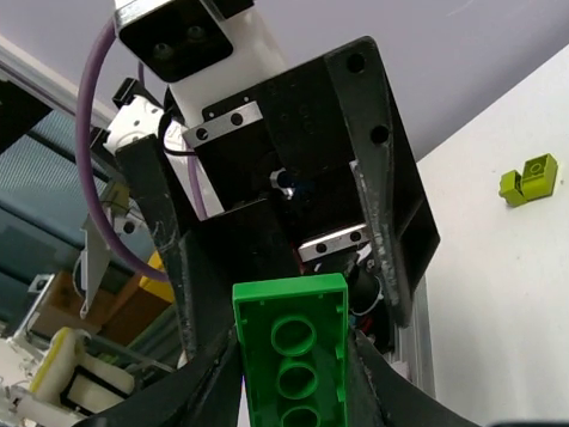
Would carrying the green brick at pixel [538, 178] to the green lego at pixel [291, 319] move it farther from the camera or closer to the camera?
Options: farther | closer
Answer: closer
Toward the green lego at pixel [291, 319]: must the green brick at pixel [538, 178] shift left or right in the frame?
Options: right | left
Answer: left
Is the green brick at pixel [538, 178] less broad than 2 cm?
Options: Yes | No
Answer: No
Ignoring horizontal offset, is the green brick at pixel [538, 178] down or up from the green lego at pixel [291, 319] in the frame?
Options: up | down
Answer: up
